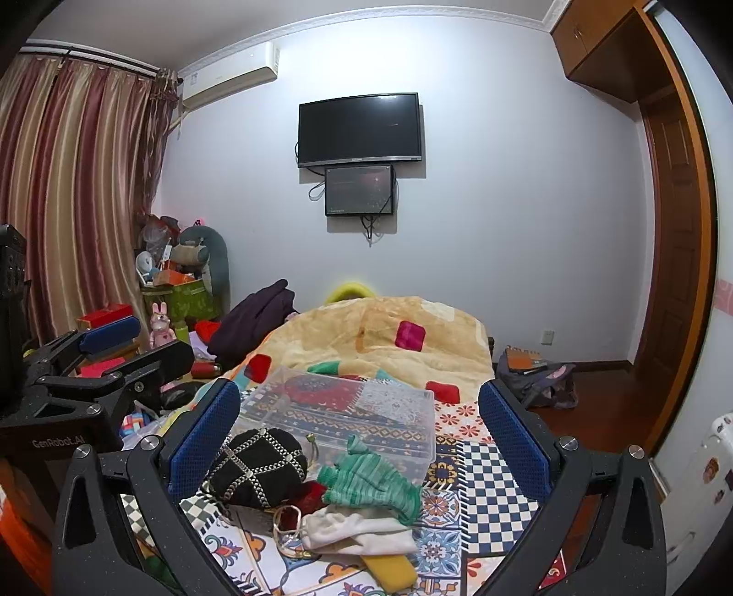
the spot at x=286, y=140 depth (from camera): 61.6 in
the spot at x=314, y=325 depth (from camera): 36.5 in
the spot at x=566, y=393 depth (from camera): 46.5 in
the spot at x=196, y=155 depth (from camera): 67.3 in
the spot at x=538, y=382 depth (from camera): 46.9 in
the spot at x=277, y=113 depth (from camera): 60.1 in
